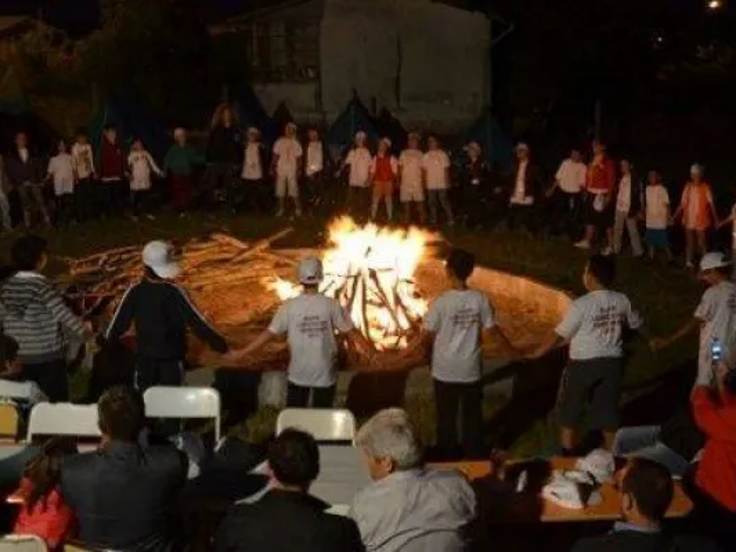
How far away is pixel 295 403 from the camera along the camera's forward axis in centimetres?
1041

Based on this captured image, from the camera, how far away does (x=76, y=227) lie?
2099 cm

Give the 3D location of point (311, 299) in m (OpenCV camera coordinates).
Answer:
(-0.43, 0.18, 10.07)

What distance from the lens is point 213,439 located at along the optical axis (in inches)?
392

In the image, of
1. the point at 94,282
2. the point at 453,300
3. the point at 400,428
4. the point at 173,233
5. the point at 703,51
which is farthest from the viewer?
the point at 703,51

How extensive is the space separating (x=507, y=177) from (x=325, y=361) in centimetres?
1277

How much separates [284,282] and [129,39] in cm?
2039

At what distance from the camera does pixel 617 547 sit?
5.84 metres

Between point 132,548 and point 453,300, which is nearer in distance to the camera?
point 132,548

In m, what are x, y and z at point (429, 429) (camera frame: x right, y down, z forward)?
(0.54, 1.34, 11.37)

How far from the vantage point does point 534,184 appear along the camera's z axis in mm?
20803

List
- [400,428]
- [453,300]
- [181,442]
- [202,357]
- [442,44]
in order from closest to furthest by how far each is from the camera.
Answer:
[400,428] → [181,442] → [453,300] → [202,357] → [442,44]

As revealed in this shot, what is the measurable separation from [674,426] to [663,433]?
116mm

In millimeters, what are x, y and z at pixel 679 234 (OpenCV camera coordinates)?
(4835, -643, 20135)

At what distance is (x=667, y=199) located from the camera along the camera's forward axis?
1813 centimetres

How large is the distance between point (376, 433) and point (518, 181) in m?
14.7

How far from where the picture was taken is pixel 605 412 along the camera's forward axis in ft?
33.1

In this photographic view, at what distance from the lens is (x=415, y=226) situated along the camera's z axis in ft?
69.1

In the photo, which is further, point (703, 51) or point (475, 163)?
point (703, 51)

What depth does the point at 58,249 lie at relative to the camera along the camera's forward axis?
19428mm

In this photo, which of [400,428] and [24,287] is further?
[24,287]

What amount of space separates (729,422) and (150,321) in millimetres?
4602

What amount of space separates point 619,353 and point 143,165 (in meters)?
13.2
